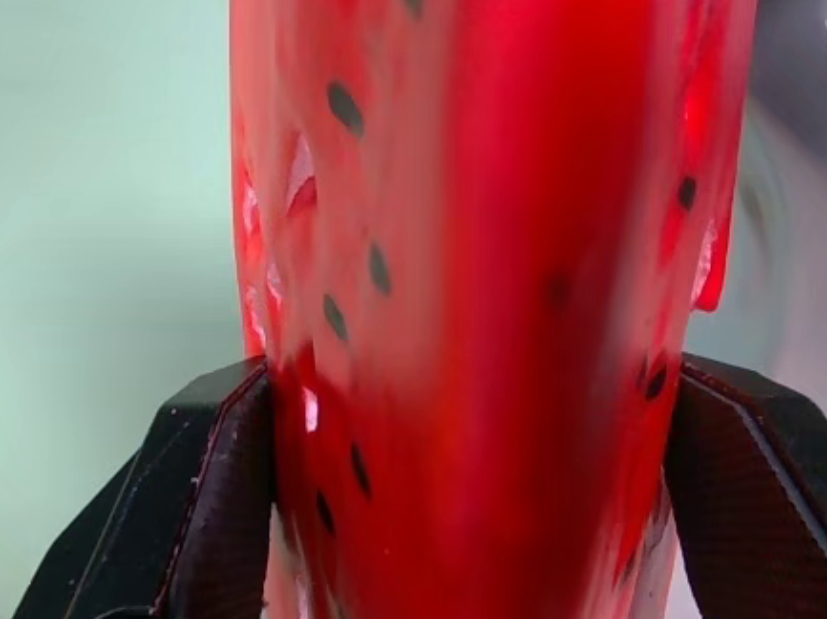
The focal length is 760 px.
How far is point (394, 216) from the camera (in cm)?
6.4
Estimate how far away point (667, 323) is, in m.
0.074
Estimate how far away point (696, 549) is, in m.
0.083
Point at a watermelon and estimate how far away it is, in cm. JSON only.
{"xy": [470, 537], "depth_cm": 6.6}
